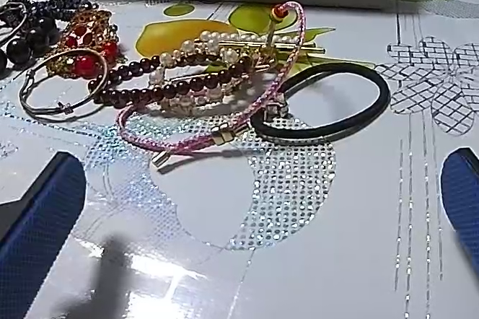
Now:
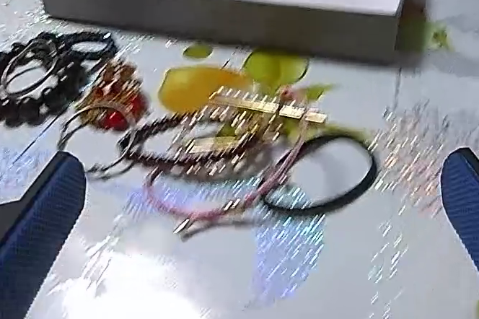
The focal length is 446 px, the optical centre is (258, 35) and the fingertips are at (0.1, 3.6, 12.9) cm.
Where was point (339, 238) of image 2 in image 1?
[353, 163]
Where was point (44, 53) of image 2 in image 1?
[14, 14]
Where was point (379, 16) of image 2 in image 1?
out of view
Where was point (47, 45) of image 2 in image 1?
[18, 8]
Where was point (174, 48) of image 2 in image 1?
[153, 8]
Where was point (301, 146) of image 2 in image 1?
[298, 76]
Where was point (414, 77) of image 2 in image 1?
[414, 20]
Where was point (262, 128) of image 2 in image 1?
[252, 56]
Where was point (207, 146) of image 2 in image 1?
[189, 78]
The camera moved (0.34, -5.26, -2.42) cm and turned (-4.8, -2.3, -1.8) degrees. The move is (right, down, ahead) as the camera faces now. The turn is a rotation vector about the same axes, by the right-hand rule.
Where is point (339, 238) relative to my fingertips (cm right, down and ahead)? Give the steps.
Match in image 1: (353, 163)
Lens distortion: too large to triangulate
Depth by eye ≈ 17.0 cm
Right of the camera ≈ 3.4 cm
Down from the camera ≈ 8.5 cm
From the fingertips = (right, down, depth) - fingertips = (3.4, 8.5, 17.0) - (0.1, 3.6, 12.9) = (3.3, 4.9, 4.1) cm
Between the fingers? no
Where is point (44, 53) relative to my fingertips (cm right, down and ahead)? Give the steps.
Match in image 1: (14, 14)
Lens distortion: large, but it mostly cancels out here
Corrected for the turn = (14, 14) rotated by (4.8, 2.3, 1.8) degrees = (36, -30)
Disparity in y = -30 - 53 = -83 px
Pixels from centre = -30 - 35 = -65 px
Depth = (focal length × move down - pixels from centre × move ahead) / disparity = (446 × (-5.26) - (-65) × (-2.42)) / (-83) = (-2345.96 - 157.3) / (-83) = -2503.26 / (-83) = 30.2 cm
Right of the camera ≈ -15.8 cm
Down from the camera ≈ 1.3 cm
From the fingertips = (right, down, depth) - fingertips = (-15.8, 1.3, 30.2) - (0.1, 3.6, 12.9) = (-15.9, -2.3, 17.3) cm
Between the fingers? no
